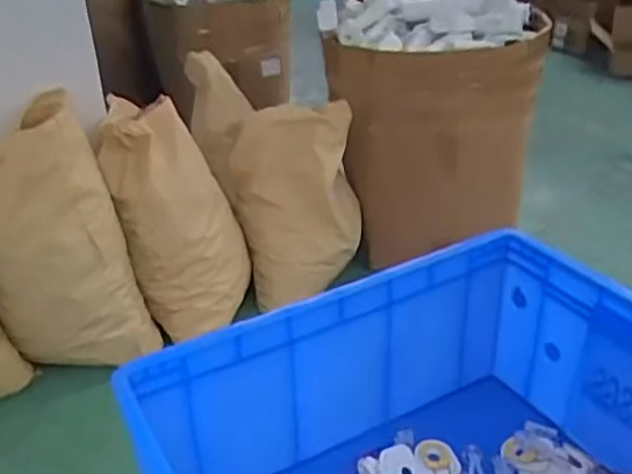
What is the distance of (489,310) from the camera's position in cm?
88.6

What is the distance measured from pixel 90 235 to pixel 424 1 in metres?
0.911

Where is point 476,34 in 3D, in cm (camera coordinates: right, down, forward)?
(36.5, -46.1, 158.8)

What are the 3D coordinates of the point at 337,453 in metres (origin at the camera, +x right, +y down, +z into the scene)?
(0.026, 0.266, 0.848)

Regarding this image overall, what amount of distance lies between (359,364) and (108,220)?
966 mm

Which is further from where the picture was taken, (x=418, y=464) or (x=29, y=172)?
(x=29, y=172)

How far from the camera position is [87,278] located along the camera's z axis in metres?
1.563

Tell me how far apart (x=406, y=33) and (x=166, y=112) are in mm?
671

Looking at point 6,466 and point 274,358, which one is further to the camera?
point 6,466

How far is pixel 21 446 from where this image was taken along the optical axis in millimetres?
1476

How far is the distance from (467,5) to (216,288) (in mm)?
896

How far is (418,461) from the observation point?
835 millimetres

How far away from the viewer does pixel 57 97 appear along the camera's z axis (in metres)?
1.719

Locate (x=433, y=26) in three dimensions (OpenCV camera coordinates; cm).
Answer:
(26.7, -47.9, 158.1)

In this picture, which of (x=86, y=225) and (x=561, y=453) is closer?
(x=561, y=453)

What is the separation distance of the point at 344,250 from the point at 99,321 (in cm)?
62.6

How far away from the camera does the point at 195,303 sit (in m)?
1.691

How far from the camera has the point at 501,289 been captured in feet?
2.855

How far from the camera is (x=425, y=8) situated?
1528 millimetres

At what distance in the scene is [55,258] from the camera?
1.513 meters

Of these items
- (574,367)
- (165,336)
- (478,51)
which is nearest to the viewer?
(574,367)

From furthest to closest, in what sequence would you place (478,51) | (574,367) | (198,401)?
(478,51), (574,367), (198,401)

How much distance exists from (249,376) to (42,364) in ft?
3.704
